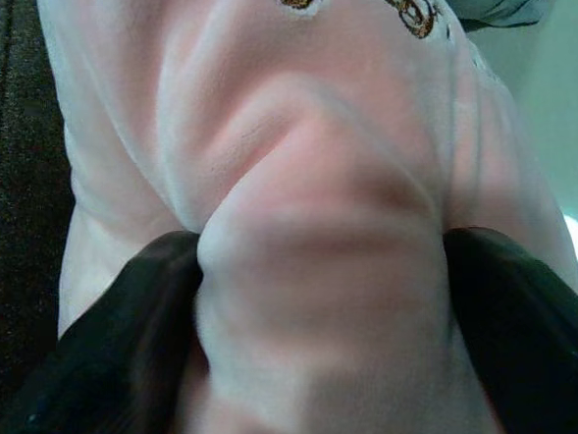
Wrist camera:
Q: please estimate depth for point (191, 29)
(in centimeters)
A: 7.7 centimeters
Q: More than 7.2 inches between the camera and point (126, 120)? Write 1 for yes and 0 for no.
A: 0
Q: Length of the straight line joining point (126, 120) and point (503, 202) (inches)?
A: 4.0 inches
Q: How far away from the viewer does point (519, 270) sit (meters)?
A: 0.074 meters
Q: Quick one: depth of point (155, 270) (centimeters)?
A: 7.7 centimeters
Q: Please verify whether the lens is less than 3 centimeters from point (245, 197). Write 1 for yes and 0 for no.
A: 0
